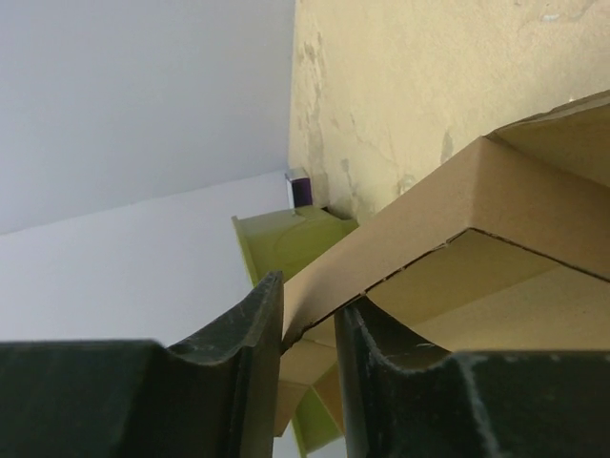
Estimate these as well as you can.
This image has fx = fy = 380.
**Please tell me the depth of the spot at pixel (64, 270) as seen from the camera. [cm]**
80.3

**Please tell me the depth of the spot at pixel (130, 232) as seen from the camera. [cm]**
85.1

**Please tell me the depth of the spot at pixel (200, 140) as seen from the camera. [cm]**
75.1

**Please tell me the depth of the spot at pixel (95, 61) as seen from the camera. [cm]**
52.3

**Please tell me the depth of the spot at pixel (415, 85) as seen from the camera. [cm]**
30.7

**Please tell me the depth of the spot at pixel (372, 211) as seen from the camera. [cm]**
47.7

